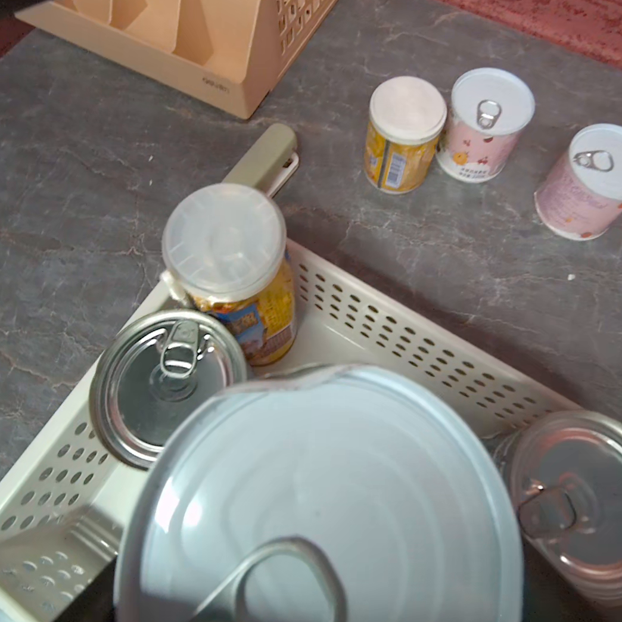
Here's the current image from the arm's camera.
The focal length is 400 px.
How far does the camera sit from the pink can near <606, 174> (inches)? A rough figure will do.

13 inches

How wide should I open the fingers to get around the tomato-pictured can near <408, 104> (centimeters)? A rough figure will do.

6 centimeters

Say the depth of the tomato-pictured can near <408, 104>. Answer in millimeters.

346 millimeters

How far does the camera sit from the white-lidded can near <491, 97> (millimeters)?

370 millimeters

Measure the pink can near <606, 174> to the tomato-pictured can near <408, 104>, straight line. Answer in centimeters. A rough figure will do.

18 centimeters

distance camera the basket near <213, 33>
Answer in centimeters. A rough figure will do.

43 centimeters

